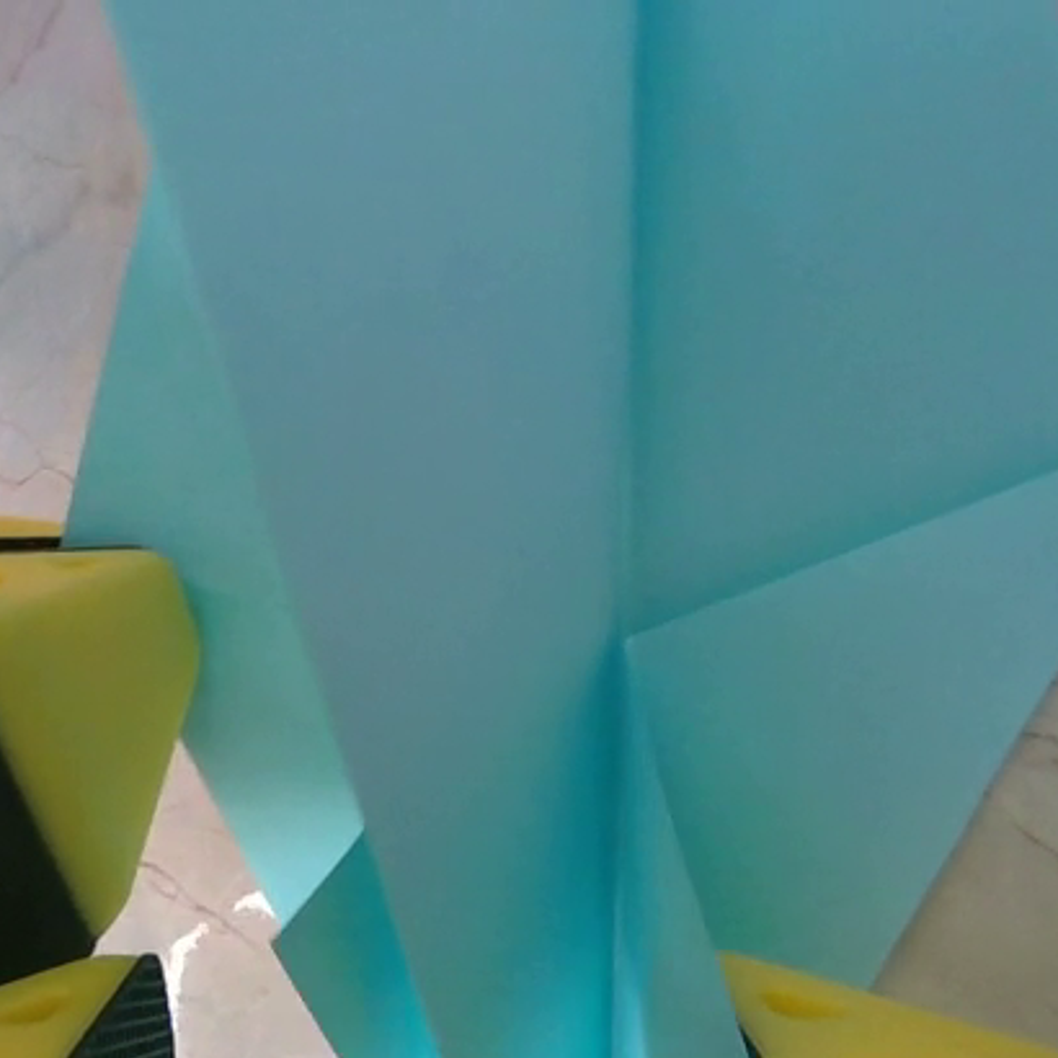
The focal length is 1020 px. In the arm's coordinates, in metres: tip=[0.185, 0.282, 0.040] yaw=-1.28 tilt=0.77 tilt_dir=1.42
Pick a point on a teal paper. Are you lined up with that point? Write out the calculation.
Teal paper: at (785, 230)
Going straight down, the gripper lands at: (542, 922)
Gap right in the picture ~ 0.020 m
Gap up in the picture ~ 0.070 m
Picture right, in the arm's axes = (cos(yaw), sin(yaw)) = (cos(-1.28), sin(-1.28)) = (0.287, -0.958)
Picture up, in the arm's axes = (-sin(yaw), cos(yaw)) = (0.958, 0.287)
Move = gap right * picture right + gap up * picture up = 0.020 * (0.287, -0.958) + 0.070 * (0.958, 0.287) = (0.073, 0.001) m
Target = tip + move = (0.185, 0.282) + (0.073, 0.001) = (0.258, 0.283) m
Distance to move = sqrt(0.073**2 + 0.001**2) = 0.073 m
Lined up (within 0.02 m)? 0.073 >= 0.02, so no
